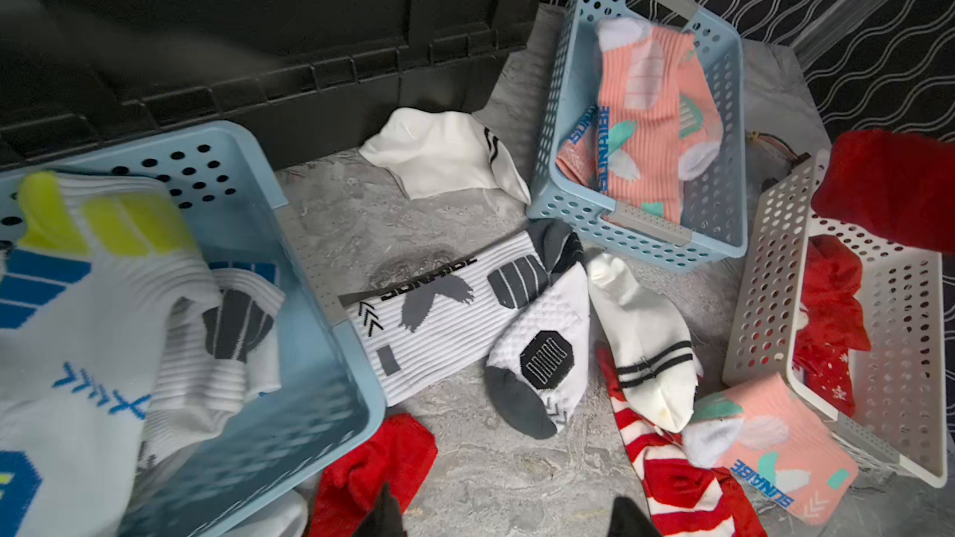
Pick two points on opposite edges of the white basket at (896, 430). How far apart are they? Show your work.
Actual size ≈ 22.5 cm
Edge pixels: (740, 290), (943, 331)
Apparent size = sqrt((943 - 740)^2 + (331 - 290)^2) = 207 px
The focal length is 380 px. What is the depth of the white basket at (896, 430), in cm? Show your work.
Depth = focal length * actual size / apparent size = 380 * 22.5 / 207 = 41.3 cm
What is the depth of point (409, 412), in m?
0.311
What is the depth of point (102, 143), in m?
0.204
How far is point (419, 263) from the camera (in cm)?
34.9
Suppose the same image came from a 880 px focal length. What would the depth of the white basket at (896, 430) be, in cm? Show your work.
Depth = focal length * actual size / apparent size = 880 * 22.5 / 207 = 95.7 cm
